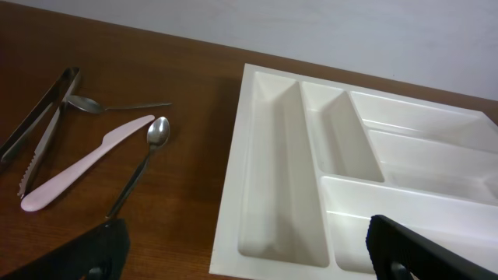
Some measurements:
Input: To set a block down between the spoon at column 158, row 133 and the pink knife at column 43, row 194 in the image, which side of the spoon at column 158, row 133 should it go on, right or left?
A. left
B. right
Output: A.
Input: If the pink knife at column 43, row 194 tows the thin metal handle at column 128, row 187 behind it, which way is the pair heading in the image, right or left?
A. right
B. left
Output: B.
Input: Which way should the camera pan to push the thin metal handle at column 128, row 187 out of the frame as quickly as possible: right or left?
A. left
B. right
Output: B.
